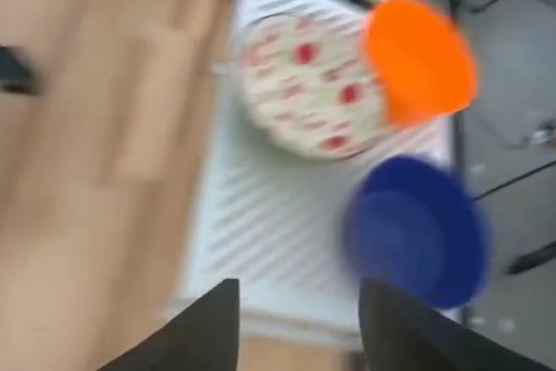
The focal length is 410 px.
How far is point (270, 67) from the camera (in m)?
0.34
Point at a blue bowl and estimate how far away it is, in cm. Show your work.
Location: (415, 227)
Edge pixels: (352, 202), (489, 259)
Apparent size = sqrt((489 - 352)**2 + (259 - 202)**2) = 148 px
True size ~ 11.6 cm
Depth = focal length * true size / apparent size = 410 * 11.6 / 148 = 32.1 cm
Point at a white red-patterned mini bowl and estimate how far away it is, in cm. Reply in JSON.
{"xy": [309, 90], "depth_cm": 34.4}
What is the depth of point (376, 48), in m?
0.38
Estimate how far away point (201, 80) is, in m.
0.51
